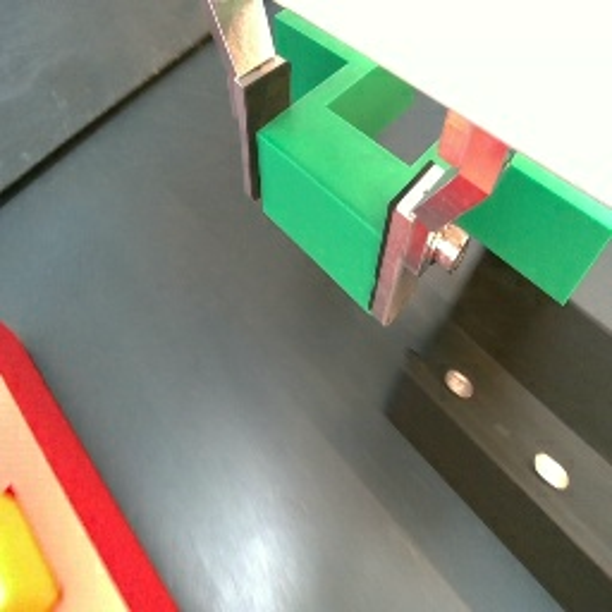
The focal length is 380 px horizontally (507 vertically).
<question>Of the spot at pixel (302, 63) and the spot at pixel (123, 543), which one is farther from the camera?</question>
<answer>the spot at pixel (302, 63)</answer>
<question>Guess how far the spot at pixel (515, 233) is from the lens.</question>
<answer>about 6.1 in</answer>
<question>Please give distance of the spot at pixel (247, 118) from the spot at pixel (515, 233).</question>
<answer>about 4.5 in</answer>
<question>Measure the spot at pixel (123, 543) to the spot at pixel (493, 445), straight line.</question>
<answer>about 6.2 in</answer>
